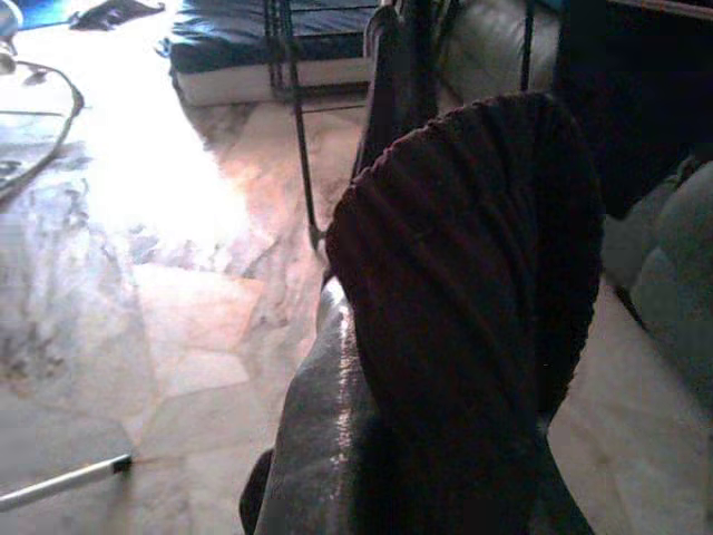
Query: The spot at x=145, y=300 — depth in cm? Reply in plain English.
Result: Close to 99.9 centimeters.
Query: How far is the spot at x=45, y=405 away from the spot at x=630, y=458 in cm? Reply in plain English.
Result: They're about 108.5 centimeters apart.
Query: Of the two, the spot at x=215, y=246 and the spot at x=45, y=405, which one is farther back? Reply in plain English.
Result: The spot at x=215, y=246 is the farther one.
Query: For this image, determine the depth of the spot at x=71, y=480. (in cm) Reply in plain English.
Result: Around 71.5 centimeters.
Query: How far into the scene is the spot at x=49, y=312, counting from the camera in cm? Reply in plain English.
Result: Its depth is about 96.9 centimeters.
Query: distance camera the spot at x=630, y=458
(in cm) Reply in plain English.
Result: Looks like 83.8 centimeters.
Query: the spot at x=216, y=433 further than 200 centimeters from cam
(Y/N)
Result: N
